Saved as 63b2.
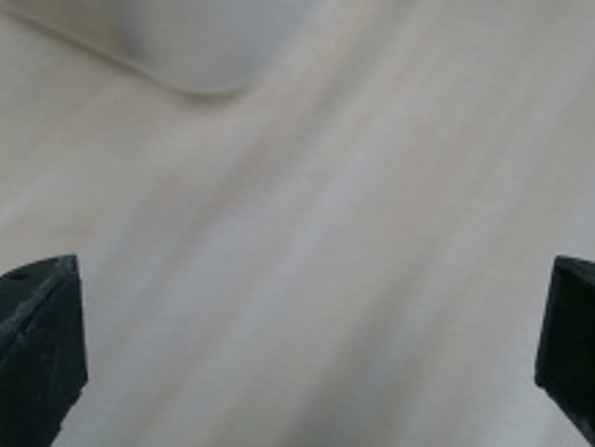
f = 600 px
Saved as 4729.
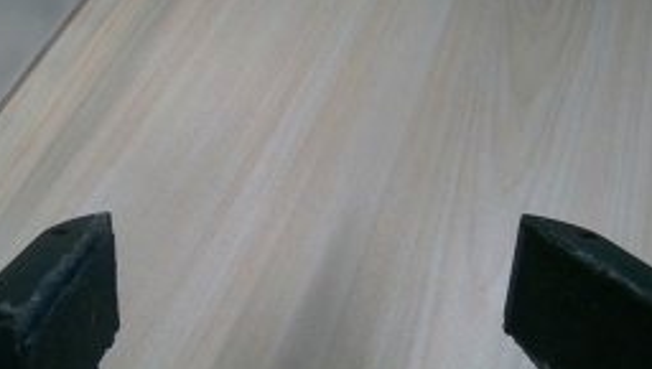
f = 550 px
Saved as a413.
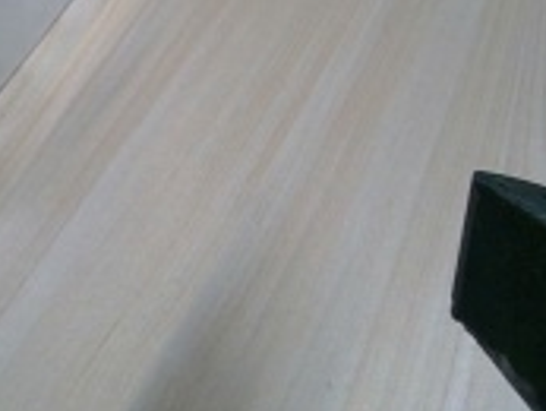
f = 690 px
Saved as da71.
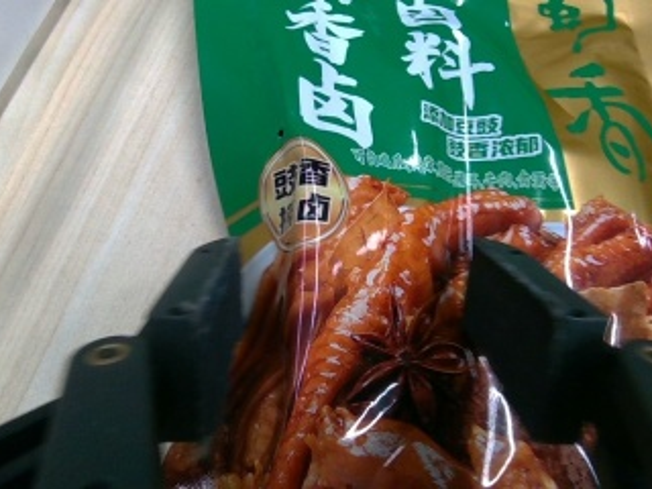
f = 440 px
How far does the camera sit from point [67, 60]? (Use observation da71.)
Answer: 13.2 cm.
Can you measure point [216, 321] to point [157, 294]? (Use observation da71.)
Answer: 4.3 cm.
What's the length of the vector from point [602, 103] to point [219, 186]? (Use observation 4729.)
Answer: 15.1 cm.
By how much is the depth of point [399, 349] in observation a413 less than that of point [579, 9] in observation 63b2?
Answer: 4.8 cm.
